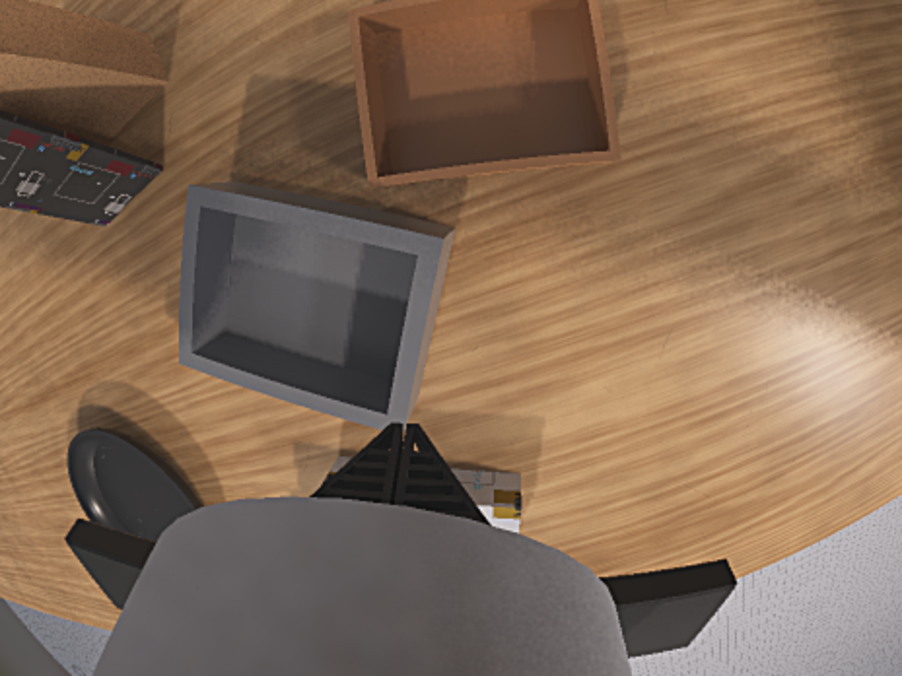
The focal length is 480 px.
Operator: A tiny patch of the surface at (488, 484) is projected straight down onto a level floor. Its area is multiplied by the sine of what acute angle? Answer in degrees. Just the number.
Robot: 0
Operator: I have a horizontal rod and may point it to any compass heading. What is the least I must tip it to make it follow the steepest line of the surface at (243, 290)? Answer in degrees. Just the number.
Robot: 0
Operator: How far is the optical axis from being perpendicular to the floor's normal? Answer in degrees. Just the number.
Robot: 70
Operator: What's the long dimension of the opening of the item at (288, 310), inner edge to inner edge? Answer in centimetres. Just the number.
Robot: 9.6
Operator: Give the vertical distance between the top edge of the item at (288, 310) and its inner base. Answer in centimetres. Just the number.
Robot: 3.1
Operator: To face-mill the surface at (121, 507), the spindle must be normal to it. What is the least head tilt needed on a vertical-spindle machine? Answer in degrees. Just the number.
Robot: 1
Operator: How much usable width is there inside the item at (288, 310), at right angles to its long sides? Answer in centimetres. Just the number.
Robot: 6.8
